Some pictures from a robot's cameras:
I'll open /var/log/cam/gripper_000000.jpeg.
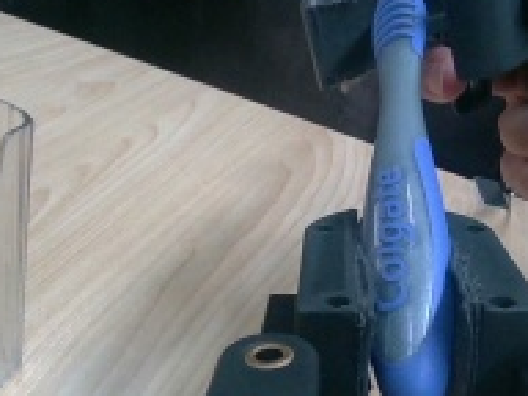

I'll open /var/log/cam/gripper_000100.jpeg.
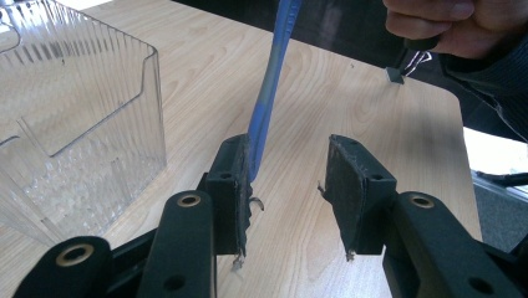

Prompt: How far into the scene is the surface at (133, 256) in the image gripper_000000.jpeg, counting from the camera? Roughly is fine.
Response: Approx. 32 cm

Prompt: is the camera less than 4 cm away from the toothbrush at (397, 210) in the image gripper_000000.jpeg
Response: No

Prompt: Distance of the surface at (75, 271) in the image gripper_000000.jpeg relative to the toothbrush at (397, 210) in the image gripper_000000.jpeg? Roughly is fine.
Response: Approx. 24 cm

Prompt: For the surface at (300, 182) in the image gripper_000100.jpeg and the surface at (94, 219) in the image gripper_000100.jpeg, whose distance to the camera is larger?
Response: The surface at (300, 182) in the image gripper_000100.jpeg

